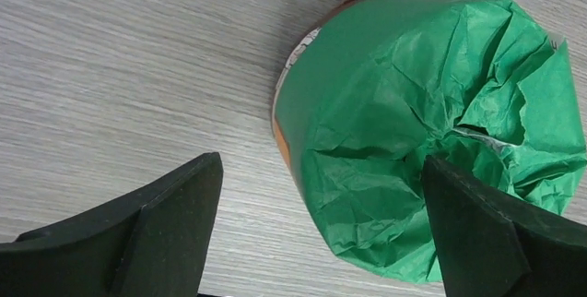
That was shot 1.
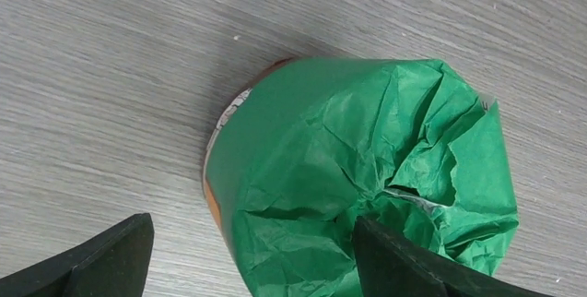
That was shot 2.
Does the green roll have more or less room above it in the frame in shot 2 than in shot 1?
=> more
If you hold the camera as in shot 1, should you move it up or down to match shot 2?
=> up
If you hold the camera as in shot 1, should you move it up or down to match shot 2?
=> up
